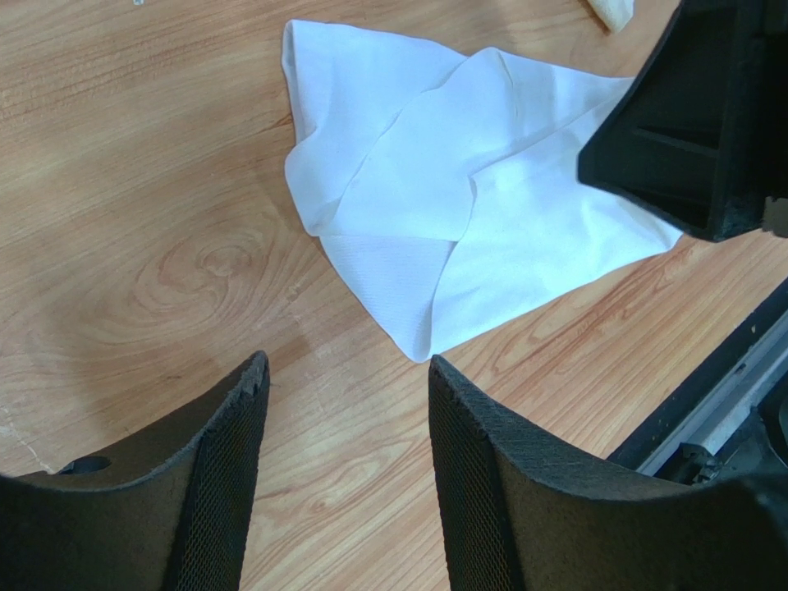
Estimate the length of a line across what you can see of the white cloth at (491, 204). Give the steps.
Physical size: about 12.3 cm
Edge pixels: (415, 38), (537, 306)
Size in the image = sqrt((537 - 415)^2 + (306 - 38)^2) = 294 px
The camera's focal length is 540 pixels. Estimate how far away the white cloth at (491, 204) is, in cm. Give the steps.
Depth = focal length * physical size / size in the image = 540 * 12.3 / 294 = 22.6 cm
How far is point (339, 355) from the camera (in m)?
0.195
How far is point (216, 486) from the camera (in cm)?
9.0
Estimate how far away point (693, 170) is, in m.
0.162
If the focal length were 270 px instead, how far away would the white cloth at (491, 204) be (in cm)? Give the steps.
Depth = focal length * physical size / size in the image = 270 * 12.3 / 294 = 11.3 cm
